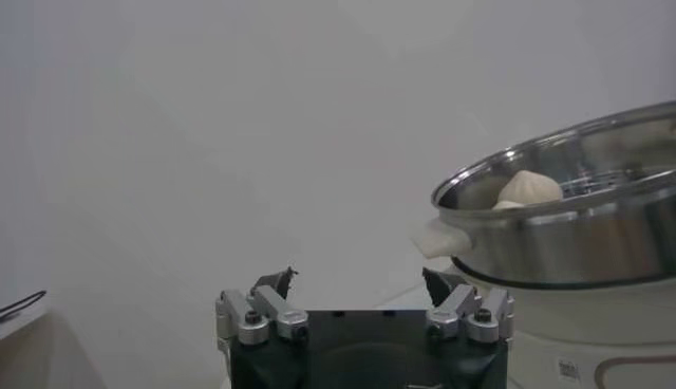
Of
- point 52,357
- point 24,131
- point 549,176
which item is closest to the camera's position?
point 549,176

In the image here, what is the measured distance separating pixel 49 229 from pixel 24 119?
0.635 ft

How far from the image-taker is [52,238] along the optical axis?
622 millimetres

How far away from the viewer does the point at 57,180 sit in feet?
2.00

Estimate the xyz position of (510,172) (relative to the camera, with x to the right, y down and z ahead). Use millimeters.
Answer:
(238, -32, 481)

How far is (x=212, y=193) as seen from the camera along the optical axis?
64.1 centimetres

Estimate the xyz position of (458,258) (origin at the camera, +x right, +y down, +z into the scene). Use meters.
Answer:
(0.126, 0.066, 0.367)

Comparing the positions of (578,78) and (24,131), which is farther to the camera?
(578,78)

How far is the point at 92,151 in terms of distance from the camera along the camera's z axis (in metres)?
0.61

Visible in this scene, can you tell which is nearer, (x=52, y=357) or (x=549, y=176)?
(x=549, y=176)

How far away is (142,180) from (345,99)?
0.40m

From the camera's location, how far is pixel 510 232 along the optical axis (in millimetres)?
288

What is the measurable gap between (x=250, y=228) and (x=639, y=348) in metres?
0.56

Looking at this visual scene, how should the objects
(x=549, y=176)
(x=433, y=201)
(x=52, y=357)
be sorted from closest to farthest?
(x=433, y=201) < (x=549, y=176) < (x=52, y=357)

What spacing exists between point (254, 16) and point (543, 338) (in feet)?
2.05

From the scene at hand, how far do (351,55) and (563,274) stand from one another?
50.4 cm

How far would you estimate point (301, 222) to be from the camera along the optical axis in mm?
669

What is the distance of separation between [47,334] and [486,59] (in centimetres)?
98.0

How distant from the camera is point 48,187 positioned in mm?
608

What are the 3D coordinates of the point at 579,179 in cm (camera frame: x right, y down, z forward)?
(31.1, -2.2, 44.7)

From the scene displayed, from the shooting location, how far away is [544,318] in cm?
29.6

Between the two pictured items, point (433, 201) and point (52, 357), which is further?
point (52, 357)

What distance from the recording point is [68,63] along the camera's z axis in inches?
22.92
